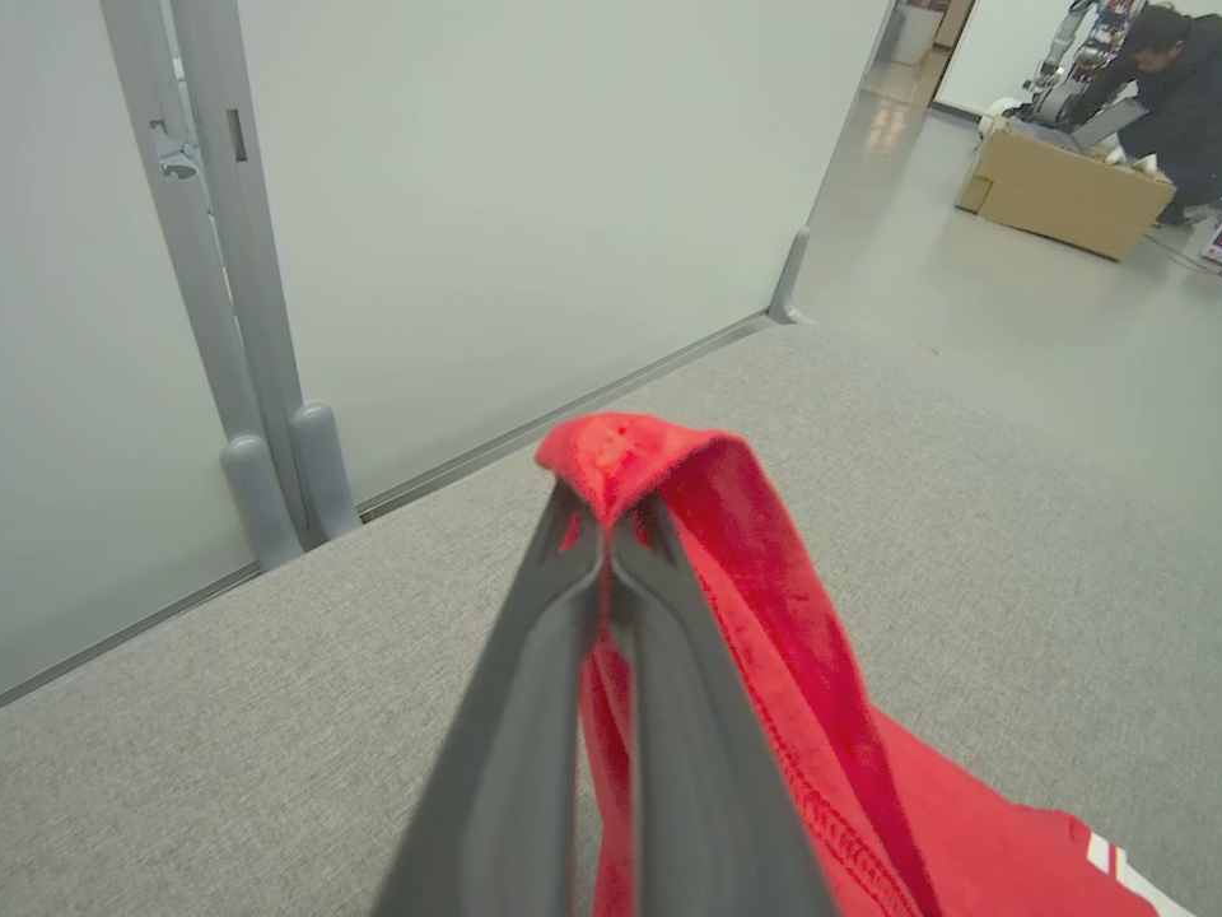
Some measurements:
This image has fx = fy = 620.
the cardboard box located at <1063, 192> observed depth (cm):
213
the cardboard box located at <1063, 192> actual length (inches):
24
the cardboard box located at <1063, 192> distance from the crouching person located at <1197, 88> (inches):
34
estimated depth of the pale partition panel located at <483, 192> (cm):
59
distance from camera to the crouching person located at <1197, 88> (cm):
227
